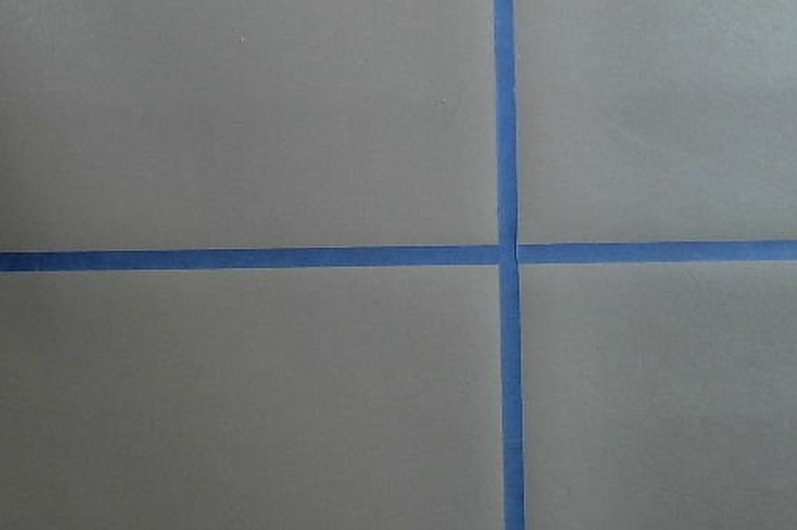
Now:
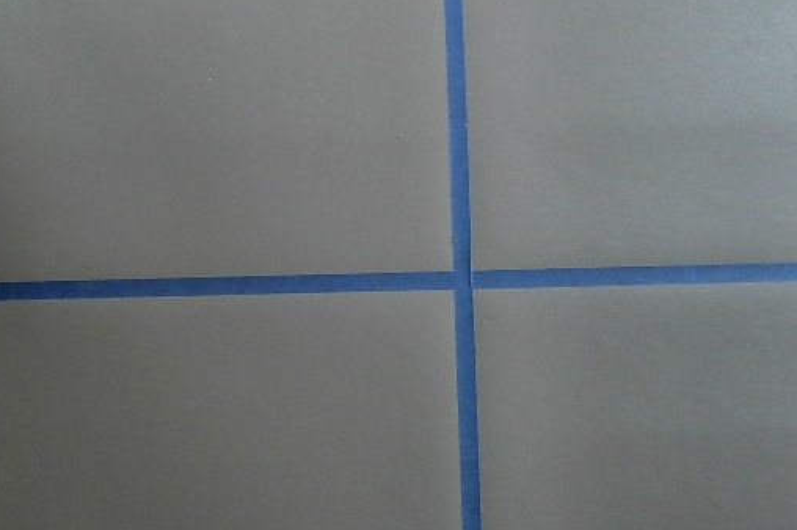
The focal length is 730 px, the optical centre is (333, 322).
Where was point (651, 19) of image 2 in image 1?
out of view
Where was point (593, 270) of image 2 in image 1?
[647, 245]
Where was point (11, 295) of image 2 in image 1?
[28, 266]
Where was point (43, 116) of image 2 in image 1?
[61, 75]
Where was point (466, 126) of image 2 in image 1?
[514, 90]
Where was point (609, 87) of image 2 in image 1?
[666, 49]
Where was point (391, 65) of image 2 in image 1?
[434, 23]
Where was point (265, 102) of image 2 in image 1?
[300, 62]
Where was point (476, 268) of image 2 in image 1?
[522, 242]
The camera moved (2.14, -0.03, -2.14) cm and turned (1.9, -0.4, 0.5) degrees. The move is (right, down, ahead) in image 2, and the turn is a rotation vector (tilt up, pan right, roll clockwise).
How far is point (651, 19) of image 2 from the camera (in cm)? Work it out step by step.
Same point in image 1: out of view, so can't triangulate
Depth by eye: about 39.2 cm
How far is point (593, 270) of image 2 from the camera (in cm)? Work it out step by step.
Same point in image 1: (647, 245)
Lens distortion: small
Without the rotation = (647, 245) rotated by (-1.9, 0.4, -0.5) degrees = (652, 266)
Parallax in x = 652 - 593 = 59 px
Pixels from centre = 652 - 333 = 319 px
Depth = (focal length * move right - pixels from centre * move ahead) / parallax = (730 * 2.14 - 319 * (-2.14)) / 59 = (1562.2 - (-682.66)) / 59 = 2244.86 / 59 = 38.0 cm
